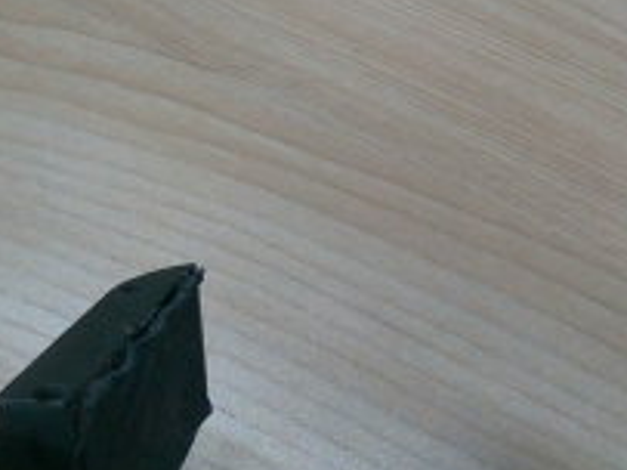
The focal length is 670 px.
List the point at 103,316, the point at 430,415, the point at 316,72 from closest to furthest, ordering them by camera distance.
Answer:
the point at 103,316
the point at 430,415
the point at 316,72

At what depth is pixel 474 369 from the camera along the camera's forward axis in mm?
137

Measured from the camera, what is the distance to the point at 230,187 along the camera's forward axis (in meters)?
0.161

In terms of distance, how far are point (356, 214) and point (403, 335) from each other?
32mm

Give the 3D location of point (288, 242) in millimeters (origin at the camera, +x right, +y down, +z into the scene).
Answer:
(-5, 2, 153)

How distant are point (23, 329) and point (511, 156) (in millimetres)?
118

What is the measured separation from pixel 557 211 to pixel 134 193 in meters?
0.100

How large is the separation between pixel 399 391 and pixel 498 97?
8.9 centimetres

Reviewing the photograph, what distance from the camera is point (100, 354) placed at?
72 millimetres

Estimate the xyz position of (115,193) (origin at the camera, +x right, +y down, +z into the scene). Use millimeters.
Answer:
(-44, -9, 160)

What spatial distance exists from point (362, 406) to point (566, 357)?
0.046m

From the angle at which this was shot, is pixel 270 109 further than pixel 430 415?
Yes

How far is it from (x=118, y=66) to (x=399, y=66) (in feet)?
0.242

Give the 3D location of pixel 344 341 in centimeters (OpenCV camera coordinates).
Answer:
(0.7, 2.2, 14.0)

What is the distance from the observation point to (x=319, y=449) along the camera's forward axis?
0.128 metres

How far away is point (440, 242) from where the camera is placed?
154 mm

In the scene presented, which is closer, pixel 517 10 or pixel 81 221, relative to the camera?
pixel 81 221

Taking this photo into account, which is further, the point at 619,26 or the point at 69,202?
the point at 619,26

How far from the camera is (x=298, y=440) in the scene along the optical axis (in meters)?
0.129

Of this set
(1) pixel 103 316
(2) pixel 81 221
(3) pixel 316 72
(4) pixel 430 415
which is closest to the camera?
(1) pixel 103 316

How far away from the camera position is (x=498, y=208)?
0.159 metres

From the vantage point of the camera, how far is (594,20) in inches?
7.84

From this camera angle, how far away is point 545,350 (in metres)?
0.139
